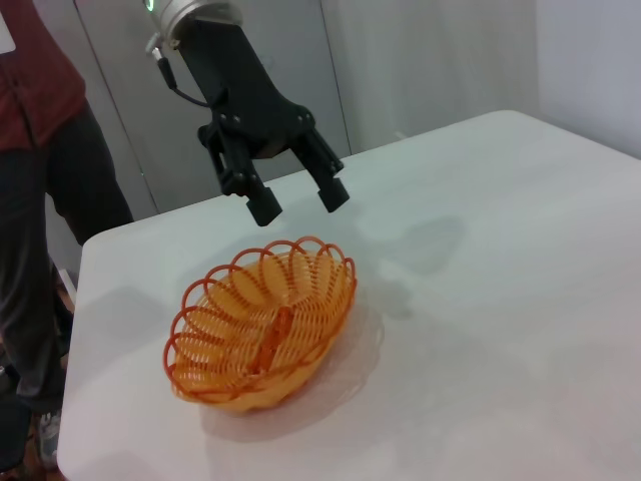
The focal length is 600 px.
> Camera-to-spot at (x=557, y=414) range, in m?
0.40
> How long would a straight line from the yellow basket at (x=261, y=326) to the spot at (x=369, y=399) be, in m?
0.12
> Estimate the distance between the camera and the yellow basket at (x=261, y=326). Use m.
0.51
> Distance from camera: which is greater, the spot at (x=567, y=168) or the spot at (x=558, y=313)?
spot at (x=567, y=168)
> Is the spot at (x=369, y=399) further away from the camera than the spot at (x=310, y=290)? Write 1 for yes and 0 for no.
0
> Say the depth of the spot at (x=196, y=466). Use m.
0.41
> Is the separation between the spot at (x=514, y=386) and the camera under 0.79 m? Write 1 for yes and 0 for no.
1
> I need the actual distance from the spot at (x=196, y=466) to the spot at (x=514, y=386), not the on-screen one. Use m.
0.22
